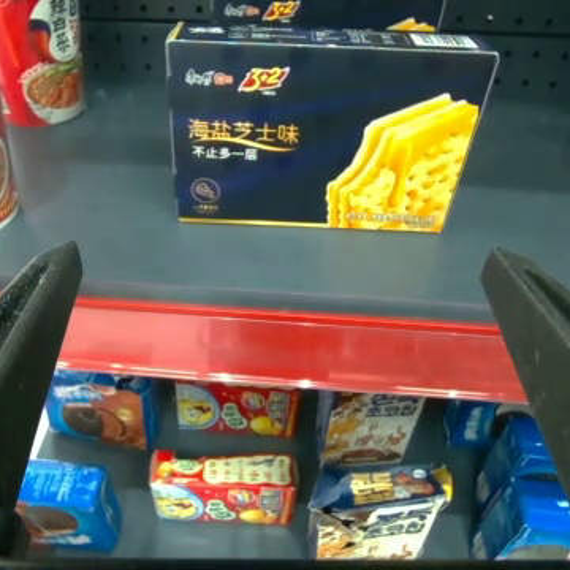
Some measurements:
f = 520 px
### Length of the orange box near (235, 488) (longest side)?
~14.1 centimetres

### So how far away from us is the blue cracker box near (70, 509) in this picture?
~47.2 centimetres

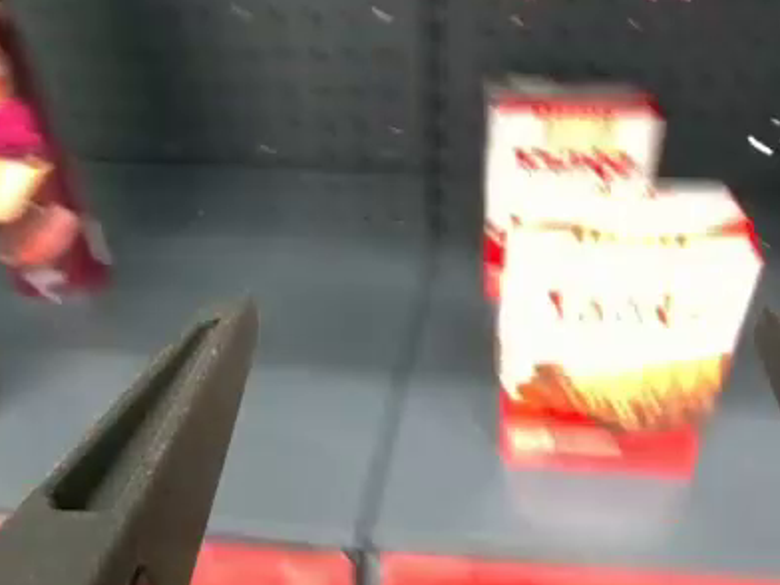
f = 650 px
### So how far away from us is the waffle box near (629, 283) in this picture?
~27.9 centimetres

